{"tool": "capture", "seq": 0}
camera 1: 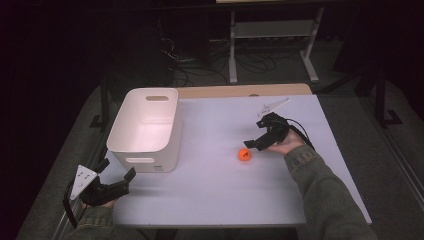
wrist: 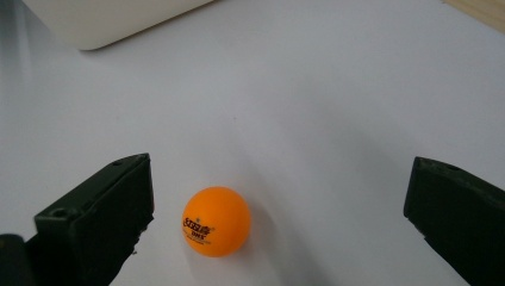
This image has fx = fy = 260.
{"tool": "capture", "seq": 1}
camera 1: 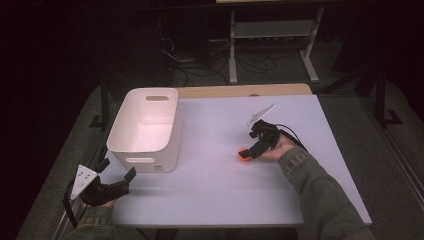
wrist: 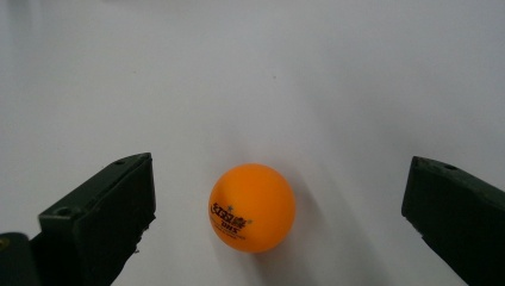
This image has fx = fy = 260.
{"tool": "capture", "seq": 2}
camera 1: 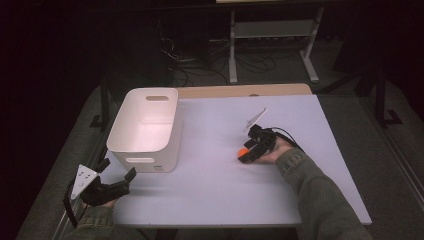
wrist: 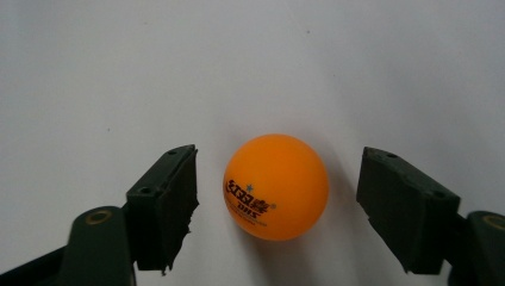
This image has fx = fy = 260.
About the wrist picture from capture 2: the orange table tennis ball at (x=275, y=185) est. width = 37mm
